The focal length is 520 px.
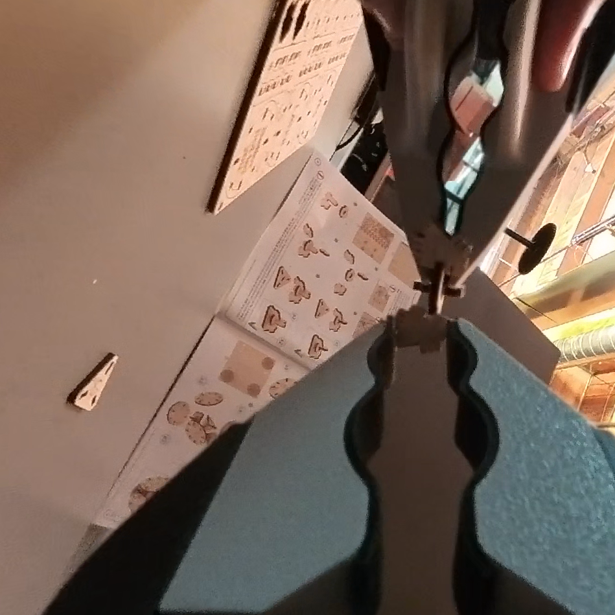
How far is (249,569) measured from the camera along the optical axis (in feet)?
0.225

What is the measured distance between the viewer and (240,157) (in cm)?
27.9

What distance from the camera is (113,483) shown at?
1.381ft

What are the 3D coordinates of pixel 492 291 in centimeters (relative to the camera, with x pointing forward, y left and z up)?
(62.4, -23.4, 1.7)

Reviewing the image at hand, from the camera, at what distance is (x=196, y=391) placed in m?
0.446

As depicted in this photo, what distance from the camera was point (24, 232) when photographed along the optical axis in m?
0.149

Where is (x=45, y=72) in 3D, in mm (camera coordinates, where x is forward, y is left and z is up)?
(128, 50, 46)

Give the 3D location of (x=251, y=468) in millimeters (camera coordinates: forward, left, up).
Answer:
(86, 8, -27)

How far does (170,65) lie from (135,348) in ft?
0.512

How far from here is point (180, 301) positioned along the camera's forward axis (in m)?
0.328

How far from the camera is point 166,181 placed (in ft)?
0.713

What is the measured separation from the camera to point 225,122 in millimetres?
244

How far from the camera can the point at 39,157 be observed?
5.52 inches
